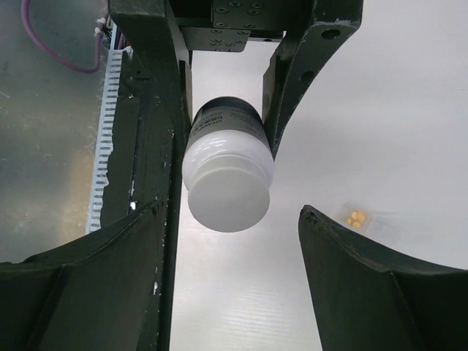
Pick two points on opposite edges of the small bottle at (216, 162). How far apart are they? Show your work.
True size ~ 4.7 cm
Edges: (184, 158), (273, 170)
Size in pixels = sqrt((273 - 184)**2 + (170 - 158)**2) = 90 px
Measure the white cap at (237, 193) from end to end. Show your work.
True size ~ 3.7 cm
Edges: (189, 193), (268, 193)
Size in pixels = 268 - 189 = 79 px
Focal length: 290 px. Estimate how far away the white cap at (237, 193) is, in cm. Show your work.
Distance = focal length * true size / size in pixels = 290 * 3.7 / 79 = 13.6 cm
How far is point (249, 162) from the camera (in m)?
0.131
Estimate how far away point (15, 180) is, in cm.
46.0
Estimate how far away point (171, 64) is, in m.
0.141
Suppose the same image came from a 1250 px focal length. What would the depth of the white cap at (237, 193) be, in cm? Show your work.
Distance = focal length * true size / size in pixels = 1250 * 3.7 / 79 = 58.5 cm
